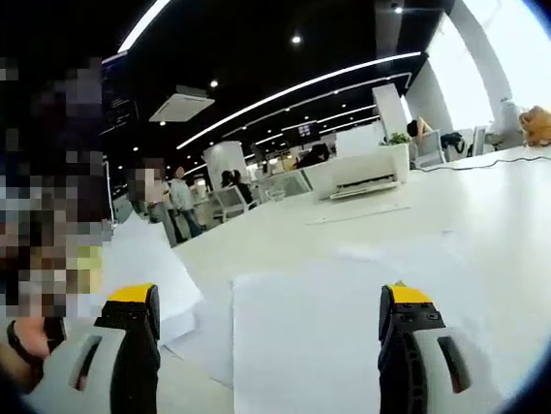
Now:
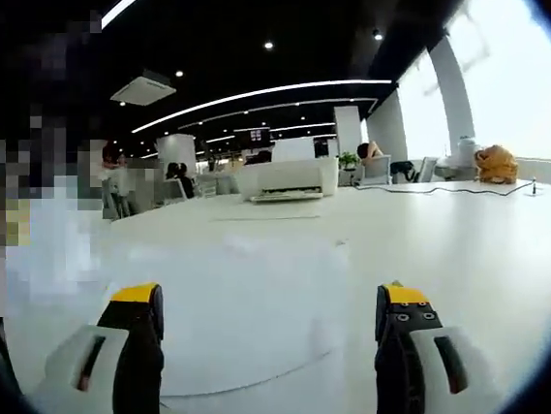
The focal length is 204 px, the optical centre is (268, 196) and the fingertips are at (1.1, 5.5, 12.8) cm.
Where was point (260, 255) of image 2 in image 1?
[372, 259]
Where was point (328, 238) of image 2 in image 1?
[429, 231]
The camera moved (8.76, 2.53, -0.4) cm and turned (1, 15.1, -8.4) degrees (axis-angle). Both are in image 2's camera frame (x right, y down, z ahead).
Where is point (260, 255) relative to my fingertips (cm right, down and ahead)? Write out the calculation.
Match in image 1: (372, 259)
Lens distortion: too large to triangulate
Depth by eye ≈ 28.1 cm
Right of the camera ≈ -1.2 cm
Down from the camera ≈ 8.4 cm
From the fingertips = (right, down, depth) − fingertips = (-1.2, 8.4, 28.1) − (1.1, 5.5, 12.8) = (-2.3, 2.9, 15.3) cm
Between the fingers? no
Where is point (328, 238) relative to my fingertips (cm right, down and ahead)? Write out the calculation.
Match in image 1: (429, 231)
Lens distortion: too large to triangulate
Depth by eye ≈ 31.7 cm
Right of the camera ≈ 9.7 cm
Down from the camera ≈ 6.9 cm
From the fingertips = (right, down, depth) − fingertips = (9.7, 6.9, 31.7) − (1.1, 5.5, 12.8) = (8.6, 1.4, 18.9) cm
Between the fingers? no
